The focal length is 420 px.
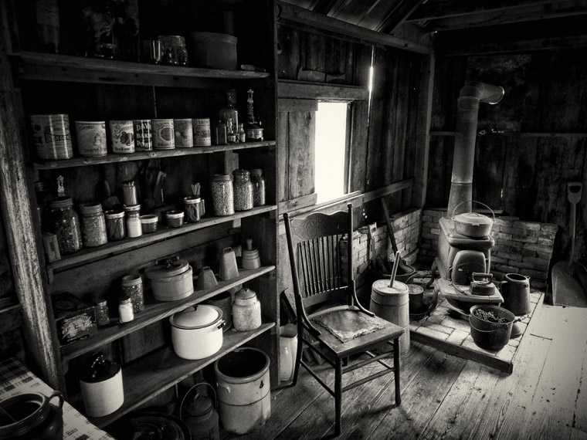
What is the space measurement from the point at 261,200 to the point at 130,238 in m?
0.84

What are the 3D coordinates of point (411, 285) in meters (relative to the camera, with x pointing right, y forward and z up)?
(1.09, 3.92, -0.61)

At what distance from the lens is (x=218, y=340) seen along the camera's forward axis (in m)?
2.37

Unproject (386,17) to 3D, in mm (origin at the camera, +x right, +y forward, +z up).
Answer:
(795, 3605, 1731)

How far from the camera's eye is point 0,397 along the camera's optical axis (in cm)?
152

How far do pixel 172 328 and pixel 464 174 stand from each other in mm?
3291

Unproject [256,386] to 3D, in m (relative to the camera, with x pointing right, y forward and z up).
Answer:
(-0.21, 2.46, -0.97)

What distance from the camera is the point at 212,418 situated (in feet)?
7.57

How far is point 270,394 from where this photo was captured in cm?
284

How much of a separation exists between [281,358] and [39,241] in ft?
6.20

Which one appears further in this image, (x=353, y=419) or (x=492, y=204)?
(x=492, y=204)

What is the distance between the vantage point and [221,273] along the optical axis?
2.46 metres

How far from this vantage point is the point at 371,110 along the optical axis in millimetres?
3918

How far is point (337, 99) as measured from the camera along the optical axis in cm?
338

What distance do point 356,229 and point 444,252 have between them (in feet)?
3.20

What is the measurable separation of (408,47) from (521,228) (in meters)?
2.28

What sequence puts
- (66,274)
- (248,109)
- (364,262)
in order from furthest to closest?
(364,262) → (248,109) → (66,274)

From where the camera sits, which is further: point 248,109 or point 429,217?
point 429,217

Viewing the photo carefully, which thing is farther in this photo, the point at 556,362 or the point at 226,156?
the point at 556,362

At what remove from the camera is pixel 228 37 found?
2.11 m

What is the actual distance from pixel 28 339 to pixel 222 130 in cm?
130

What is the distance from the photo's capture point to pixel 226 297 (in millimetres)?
2590

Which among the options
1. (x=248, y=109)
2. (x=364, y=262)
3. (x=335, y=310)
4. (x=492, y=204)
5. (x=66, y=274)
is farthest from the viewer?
(x=492, y=204)
